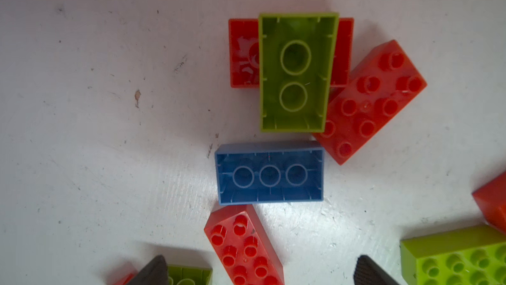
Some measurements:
Q1. Would a right-to-left scan of this photo reach the green brick at (457, 261) before the red lego at (235, 231)?
A1. yes

Q2. Is the green brick at (457, 261) the wrong answer to 'which is more to the left in this image, the green brick at (457, 261) or the red lego at (235, 231)?'
A2. yes

Q3. Compared with the green brick at (457, 261), does the lime green lego at (296, 36) need the focus ring turned more toward infinity?
A3. no

Q4. A scan reads the image's pixels row by row starting from the bottom. Which does it reach first, the red lego at (235, 231) or the lime green lego at (296, 36)?
A4. the red lego

